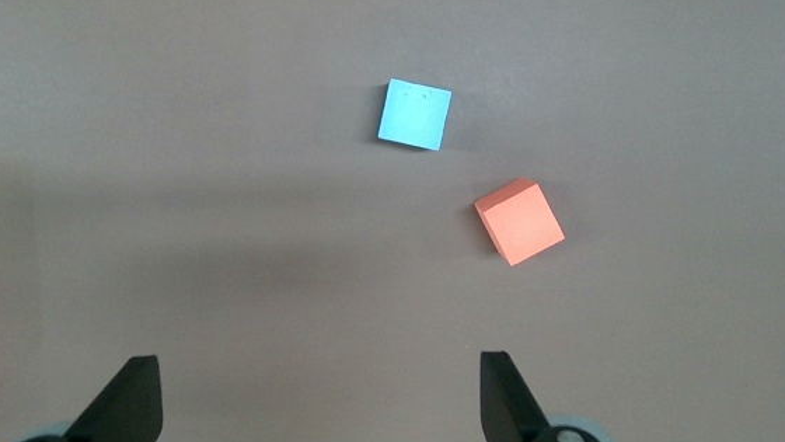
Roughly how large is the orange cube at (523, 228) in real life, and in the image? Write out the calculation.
Physical size: about 7.7 cm
Edges: (502, 186), (536, 254)
Size in pixels = sqrt((536 - 502)^2 + (254 - 186)^2) = 76 px
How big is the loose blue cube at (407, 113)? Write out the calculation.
Physical size: about 6.4 cm
Edges: (381, 108), (445, 122)
Size in pixels = sqrt((445 - 381)^2 + (122 - 108)^2) = 66 px
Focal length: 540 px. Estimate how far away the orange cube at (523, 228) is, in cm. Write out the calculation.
Depth = focal length * physical size / size in pixels = 540 * 7.7 / 76 = 54.7 cm
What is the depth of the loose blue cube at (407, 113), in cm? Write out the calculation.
Depth = focal length * physical size / size in pixels = 540 * 6.4 / 66 = 52.4 cm
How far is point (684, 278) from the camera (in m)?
0.595
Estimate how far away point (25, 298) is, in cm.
61.2
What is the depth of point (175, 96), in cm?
59.1
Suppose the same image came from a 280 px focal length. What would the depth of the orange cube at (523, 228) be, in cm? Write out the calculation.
Depth = focal length * physical size / size in pixels = 280 * 7.7 / 76 = 28.4 cm
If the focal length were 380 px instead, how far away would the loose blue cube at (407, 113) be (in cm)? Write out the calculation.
Depth = focal length * physical size / size in pixels = 380 * 6.4 / 66 = 36.8 cm
